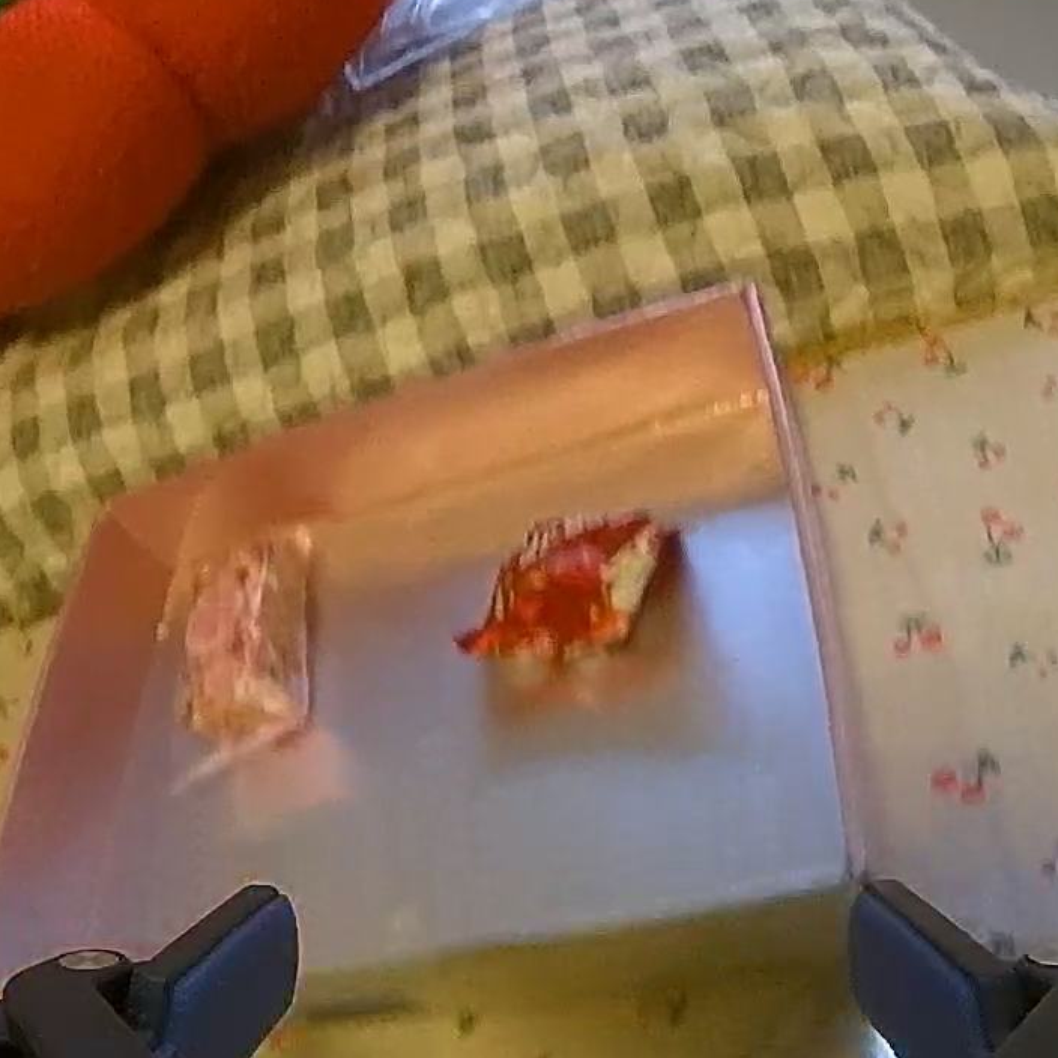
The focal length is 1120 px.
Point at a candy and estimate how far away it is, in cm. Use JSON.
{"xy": [567, 595], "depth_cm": 30.1}
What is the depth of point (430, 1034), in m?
0.267
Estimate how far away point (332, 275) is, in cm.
38.8
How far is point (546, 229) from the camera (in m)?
0.366
